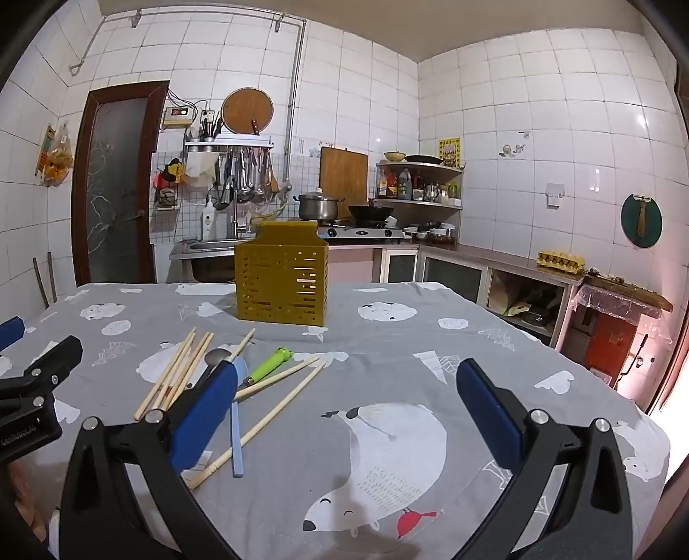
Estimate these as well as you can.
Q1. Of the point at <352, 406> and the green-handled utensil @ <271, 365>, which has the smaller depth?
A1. The point at <352, 406>

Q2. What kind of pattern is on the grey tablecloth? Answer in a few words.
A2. White cartoon animals and leaf shapes

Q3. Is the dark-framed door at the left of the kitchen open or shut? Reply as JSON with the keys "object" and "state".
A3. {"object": "door", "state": "shut"}

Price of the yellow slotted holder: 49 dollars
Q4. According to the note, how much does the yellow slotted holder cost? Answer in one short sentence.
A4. It costs 49 dollars.

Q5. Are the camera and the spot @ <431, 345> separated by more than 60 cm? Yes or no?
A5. No

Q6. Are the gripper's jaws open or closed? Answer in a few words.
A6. The jaws are open.

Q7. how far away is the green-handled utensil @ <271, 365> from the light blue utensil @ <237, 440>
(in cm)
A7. 11.8 cm

